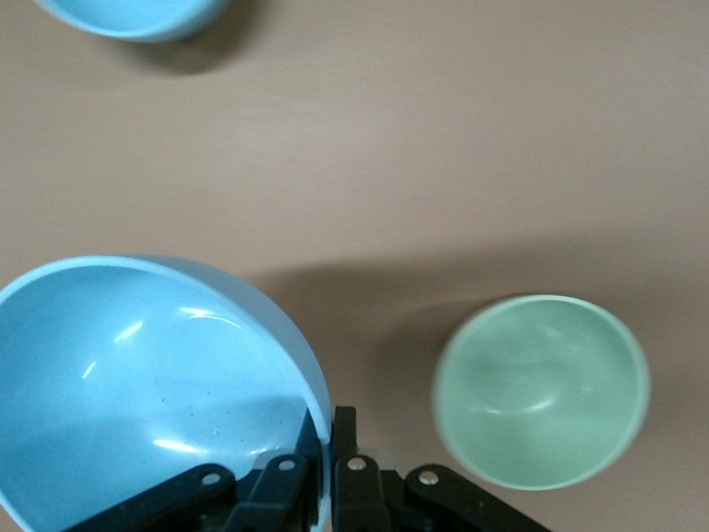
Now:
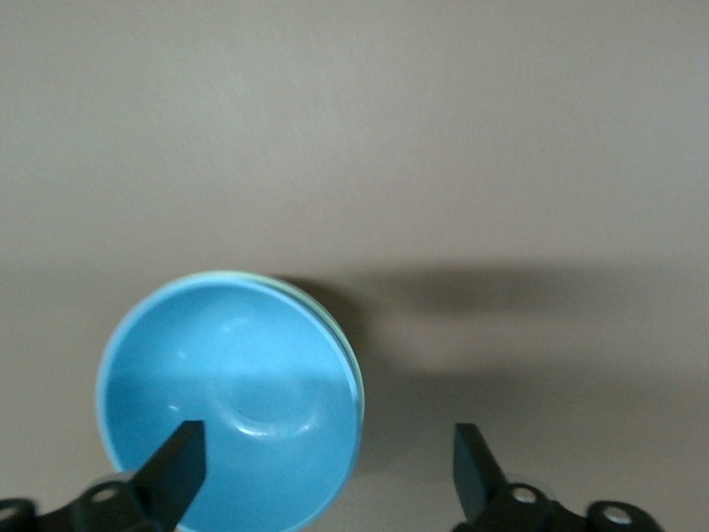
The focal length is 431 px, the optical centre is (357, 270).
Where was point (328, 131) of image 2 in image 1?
[552, 162]
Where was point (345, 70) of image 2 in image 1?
[563, 110]
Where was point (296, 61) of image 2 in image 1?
[521, 108]
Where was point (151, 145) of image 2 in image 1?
[398, 194]
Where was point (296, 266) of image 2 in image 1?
[530, 279]
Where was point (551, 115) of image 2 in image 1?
out of view
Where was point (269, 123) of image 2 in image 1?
[501, 162]
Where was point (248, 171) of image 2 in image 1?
[485, 205]
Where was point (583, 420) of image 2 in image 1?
out of view
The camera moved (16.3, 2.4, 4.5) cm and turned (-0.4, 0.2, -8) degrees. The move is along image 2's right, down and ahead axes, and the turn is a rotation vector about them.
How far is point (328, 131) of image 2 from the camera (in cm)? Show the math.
Match in image 1: (552, 162)
Lens distortion: small
Corrected for the turn = (552, 162) rotated by (0.4, -0.2, 8) degrees = (564, 187)
Shift in x = 564 - 328 = 236 px
Pixels from centre = 564 - 357 = 207 px
Depth = (focal length * move right - pixels from centre * move ahead) / shift = (431 * 16.3 - 207 * 4.5) / 236 = (7025.3 - 931.5) / 236 = 6093.8 / 236 = 25.8 cm
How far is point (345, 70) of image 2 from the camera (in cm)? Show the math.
Match in image 1: (563, 110)
Lens distortion: small
Corrected for the turn = (563, 110) rotated by (0.4, -0.2, 8) degrees = (582, 137)
Shift in x = 582 - 345 = 237 px
Pixels from centre = 582 - 357 = 225 px
Depth = (focal length * move right - pixels from centre * move ahead) / shift = (431 * 16.3 - 225 * 4.5) / 237 = (7025.3 - 1012.5) / 237 = 6012.8 / 237 = 25.4 cm
